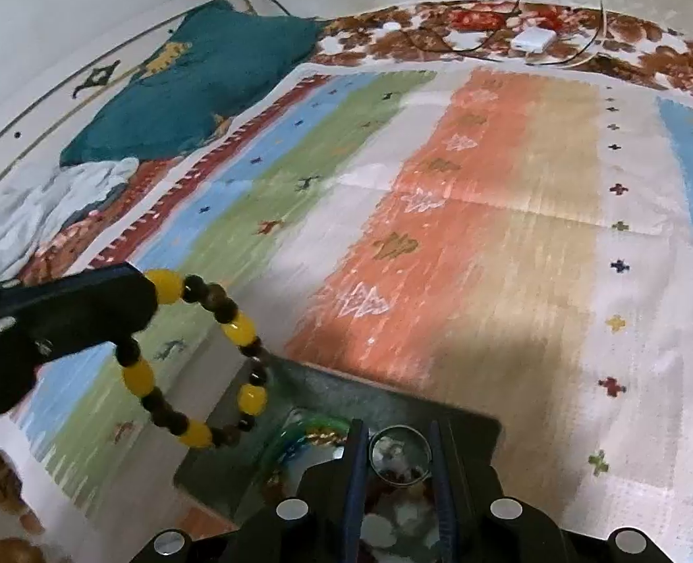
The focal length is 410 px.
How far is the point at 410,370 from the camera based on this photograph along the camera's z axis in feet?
0.865

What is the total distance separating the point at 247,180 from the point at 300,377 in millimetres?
371

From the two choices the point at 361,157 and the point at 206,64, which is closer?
the point at 361,157

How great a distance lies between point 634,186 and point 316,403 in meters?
0.383

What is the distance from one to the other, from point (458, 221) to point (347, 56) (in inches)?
26.43

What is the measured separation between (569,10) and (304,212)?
85.5 cm

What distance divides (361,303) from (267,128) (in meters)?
0.456

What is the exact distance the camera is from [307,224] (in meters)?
0.409

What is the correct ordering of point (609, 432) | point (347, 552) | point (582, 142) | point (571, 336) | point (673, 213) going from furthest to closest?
point (582, 142) → point (673, 213) → point (571, 336) → point (609, 432) → point (347, 552)

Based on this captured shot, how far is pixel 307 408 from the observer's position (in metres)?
0.246

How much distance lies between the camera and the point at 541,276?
0.291 meters

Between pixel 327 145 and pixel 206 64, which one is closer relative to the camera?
pixel 327 145

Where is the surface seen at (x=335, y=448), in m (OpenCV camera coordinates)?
(-0.008, 0.100, 0.230)

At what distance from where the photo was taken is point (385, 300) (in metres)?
0.313

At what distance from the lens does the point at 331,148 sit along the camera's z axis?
20.62 inches

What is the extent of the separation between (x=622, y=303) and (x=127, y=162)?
0.815 metres

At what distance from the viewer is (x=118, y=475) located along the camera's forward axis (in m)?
0.251

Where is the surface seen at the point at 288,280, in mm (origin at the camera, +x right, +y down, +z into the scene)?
(-51, -1, 356)

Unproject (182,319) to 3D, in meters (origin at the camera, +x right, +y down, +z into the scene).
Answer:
(-0.153, 0.031, 0.354)

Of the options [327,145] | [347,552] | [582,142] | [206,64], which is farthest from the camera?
[206,64]

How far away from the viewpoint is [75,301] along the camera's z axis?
3.67 inches

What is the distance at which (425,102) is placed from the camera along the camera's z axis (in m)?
0.570

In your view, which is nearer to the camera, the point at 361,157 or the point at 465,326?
the point at 465,326
